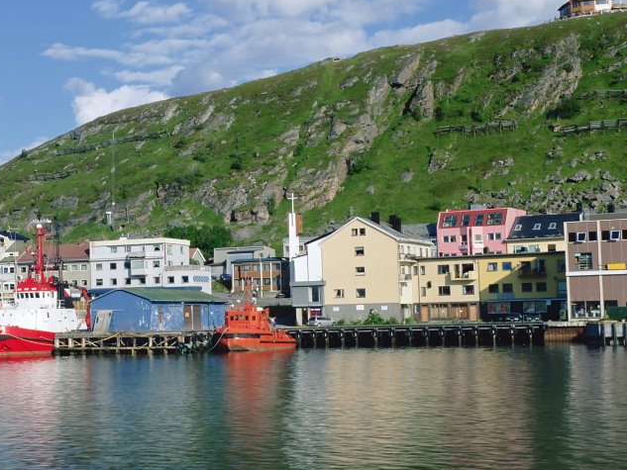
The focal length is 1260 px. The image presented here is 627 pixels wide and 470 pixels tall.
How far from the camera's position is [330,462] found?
33.5m

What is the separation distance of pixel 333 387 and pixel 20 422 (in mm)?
17568

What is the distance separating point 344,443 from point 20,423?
12222mm

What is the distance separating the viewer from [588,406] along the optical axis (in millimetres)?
46598

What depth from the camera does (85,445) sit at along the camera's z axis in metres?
37.0

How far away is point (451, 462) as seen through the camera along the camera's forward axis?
33.0 meters

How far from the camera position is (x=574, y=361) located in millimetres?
71495

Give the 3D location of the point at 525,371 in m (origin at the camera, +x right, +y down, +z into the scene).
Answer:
(10.24, 6.74, 64.20)

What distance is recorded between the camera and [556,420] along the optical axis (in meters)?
42.2

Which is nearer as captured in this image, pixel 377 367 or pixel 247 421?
pixel 247 421

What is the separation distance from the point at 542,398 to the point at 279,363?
91.6ft

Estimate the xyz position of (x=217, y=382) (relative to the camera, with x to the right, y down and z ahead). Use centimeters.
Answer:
(-467, 714, 6076)

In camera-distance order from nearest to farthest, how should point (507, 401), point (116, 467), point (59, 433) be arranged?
point (116, 467) < point (59, 433) < point (507, 401)

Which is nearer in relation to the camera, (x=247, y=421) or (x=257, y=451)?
(x=257, y=451)

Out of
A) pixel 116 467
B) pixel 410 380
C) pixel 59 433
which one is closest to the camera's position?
pixel 116 467

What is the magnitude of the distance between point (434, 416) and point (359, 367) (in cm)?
2685

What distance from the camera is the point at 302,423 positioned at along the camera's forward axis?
4219cm

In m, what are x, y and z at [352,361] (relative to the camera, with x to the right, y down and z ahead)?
(2.18, 7.59, 76.36)

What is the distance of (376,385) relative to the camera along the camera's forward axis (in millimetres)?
57418

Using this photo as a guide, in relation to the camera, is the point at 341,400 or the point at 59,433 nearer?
the point at 59,433

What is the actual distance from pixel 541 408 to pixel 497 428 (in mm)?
6501

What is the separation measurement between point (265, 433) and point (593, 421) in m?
10.6

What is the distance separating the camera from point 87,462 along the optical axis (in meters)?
33.7
